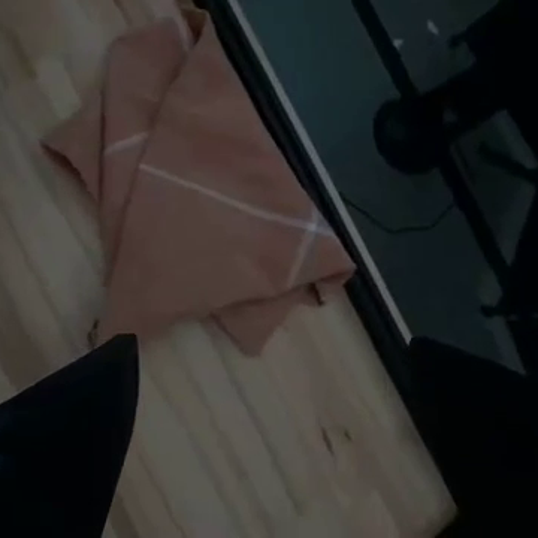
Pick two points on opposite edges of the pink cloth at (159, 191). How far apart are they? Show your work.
Actual size ~ 24.4 cm
Edges: (100, 90), (255, 353)
Size in pixels = sqrt((255 - 100)**2 + (353 - 90)**2) = 305 px
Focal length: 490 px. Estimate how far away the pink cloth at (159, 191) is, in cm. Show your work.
Depth = focal length * actual size / size in pixels = 490 * 24.4 / 305 = 39.2 cm
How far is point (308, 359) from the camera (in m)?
0.42
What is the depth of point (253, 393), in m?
0.40
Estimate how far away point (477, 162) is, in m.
1.64
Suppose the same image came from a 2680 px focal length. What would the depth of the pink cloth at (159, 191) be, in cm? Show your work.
Depth = focal length * actual size / size in pixels = 2680 * 24.4 / 305 = 214.4 cm
